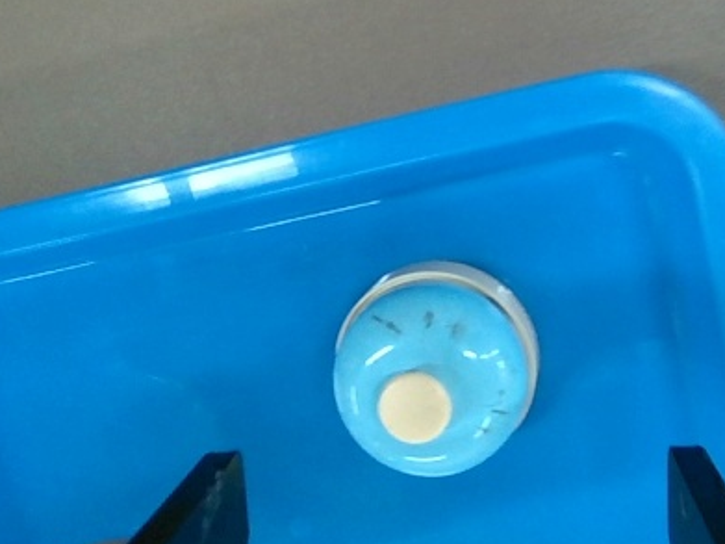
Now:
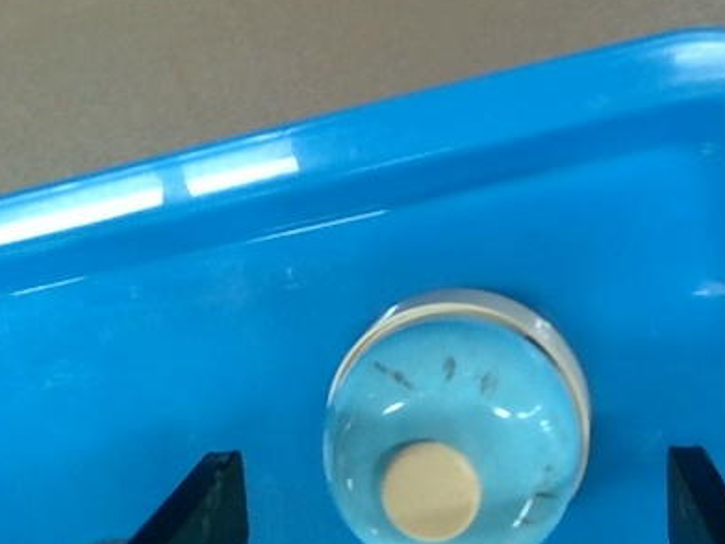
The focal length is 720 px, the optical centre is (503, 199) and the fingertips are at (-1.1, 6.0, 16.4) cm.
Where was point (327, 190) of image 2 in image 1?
[332, 187]
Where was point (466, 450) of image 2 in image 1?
[441, 379]
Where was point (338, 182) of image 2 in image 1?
[341, 182]
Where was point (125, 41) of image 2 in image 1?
[172, 66]
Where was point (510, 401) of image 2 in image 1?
[475, 345]
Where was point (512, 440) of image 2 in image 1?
[476, 373]
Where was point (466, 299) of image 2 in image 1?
[441, 269]
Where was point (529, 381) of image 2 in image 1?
[488, 329]
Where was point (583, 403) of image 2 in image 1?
[531, 347]
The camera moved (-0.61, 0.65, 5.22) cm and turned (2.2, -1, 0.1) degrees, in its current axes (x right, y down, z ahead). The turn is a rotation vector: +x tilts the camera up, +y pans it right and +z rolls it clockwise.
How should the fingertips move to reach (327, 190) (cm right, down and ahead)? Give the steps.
Same point in image 1: (332, 187)
Lens distortion: small
Without the rotation = (332, 187) rotated by (-2.2, 1, -0.1) degrees = (345, 215)
Parallax in y = 215 - 190 = 25 px
Pixels from centre = 215 - 199 = 16 px
Depth = (focal length · move down - pixels from centre · move ahead) / parallax = (720 · 0.65 - 16 · 5.22) / 25 = (468 - 83.52) / 25 = 384.48 / 25 = 15.4 cm
Right of the camera = (x - centre x) · depth / focal length = (327 - 503) · 15.4 / 720 = -3.8 cm
Down from the camera = (y - centre y) · depth / focal length = (190 - 199) · 15.4 / 720 = -0.2 cm
From the fingertips = (right, down, depth) - fingertips = (-3.8, -0.2, 15.4) - (-1.1, 6.0, 16.4) = (-2.7, -6.2, -1.0) cm
Between the fingers? no
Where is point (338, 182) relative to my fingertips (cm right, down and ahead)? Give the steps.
Same point in image 1: (341, 182)
Lens distortion: small
Without the rotation = (341, 182) rotated by (-2.2, 1, -0.1) degrees = (354, 210)
Parallax in y = 210 - 182 = 28 px
Pixels from centre = 210 - 199 = 11 px
Depth = (focal length · move down - pixels from centre · move ahead) / parallax = (720 · 0.65 - 11 · 5.22) / 28 = (468 - 57.42) / 28 = 410.58 / 28 = 14.7 cm
Right of the camera = (x - centre x) · depth / focal length = (338 - 503) · 14.7 / 720 = -3.4 cm
Down from the camera = (y - centre y) · depth / focal length = (182 - 199) · 14.7 / 720 = -0.3 cm
From the fingertips = (right, down, depth) - fingertips = (-3.4, -0.3, 14.7) - (-1.1, 6.0, 16.4) = (-2.3, -6.3, -1.7) cm
Between the fingers? no
